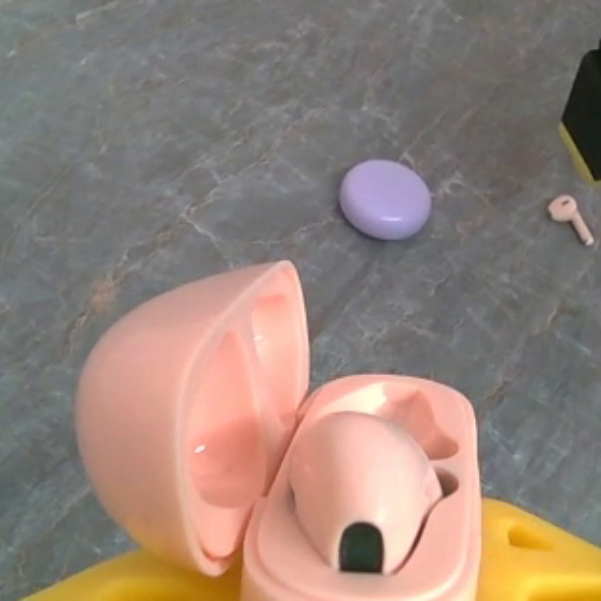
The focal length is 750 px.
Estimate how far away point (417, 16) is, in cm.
54.3
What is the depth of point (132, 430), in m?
0.066
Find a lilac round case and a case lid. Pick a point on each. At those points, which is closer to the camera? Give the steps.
Lilac round case: at (383, 194), depth ≈ 39.1 cm
Case lid: at (193, 388), depth ≈ 6.7 cm
Compare the depths: 6.7 < 39.1
Answer: case lid
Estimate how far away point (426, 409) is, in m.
0.090
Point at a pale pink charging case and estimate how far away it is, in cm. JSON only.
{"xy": [166, 417], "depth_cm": 6.5}
